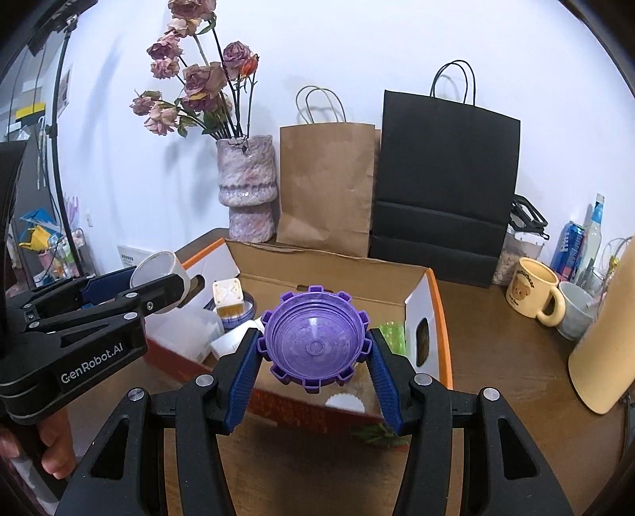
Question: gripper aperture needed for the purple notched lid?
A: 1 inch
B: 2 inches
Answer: B

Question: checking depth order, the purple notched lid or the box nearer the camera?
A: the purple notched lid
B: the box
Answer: A

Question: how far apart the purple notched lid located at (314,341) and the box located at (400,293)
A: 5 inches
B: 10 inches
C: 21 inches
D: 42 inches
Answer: B

